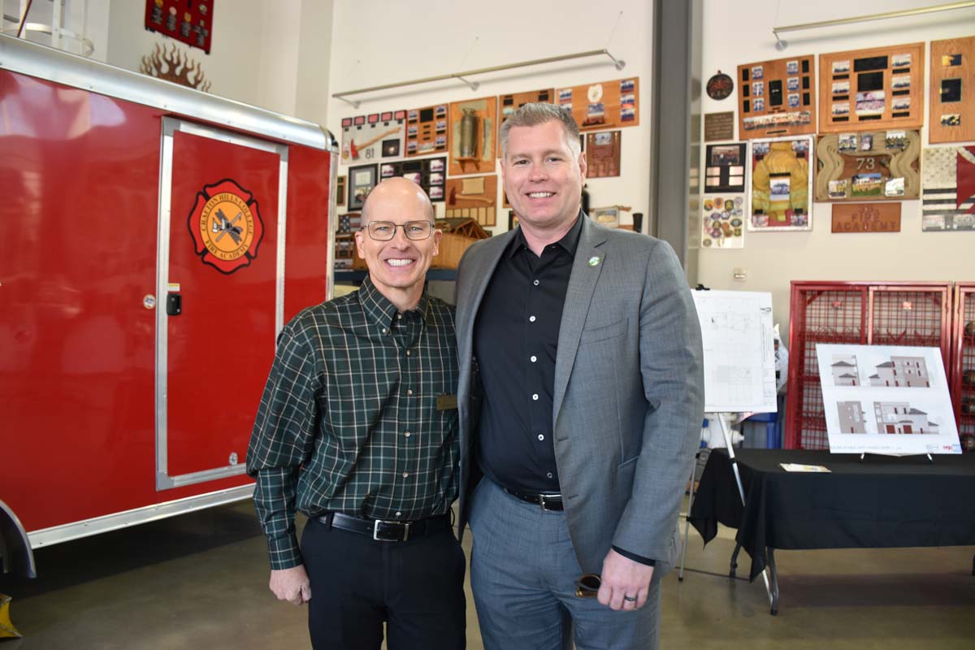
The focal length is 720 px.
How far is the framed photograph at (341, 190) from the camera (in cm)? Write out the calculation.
Endpoints: (341, 175), (340, 205)
True span ≈ 35.9 cm
Span in pixels = sqrt((341 - 340)^2 + (205 - 175)^2) = 30 px
Depth = focal length * true span / span in pixels = 720 * 35.9 / 30 = 861.6 cm
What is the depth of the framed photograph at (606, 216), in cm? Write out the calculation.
Endpoints: (589, 216), (619, 216)
True span ≈ 28.5 cm
Span in pixels = 619 - 589 = 30 px
Depth = focal length * true span / span in pixels = 720 * 28.5 / 30 = 684.0 cm
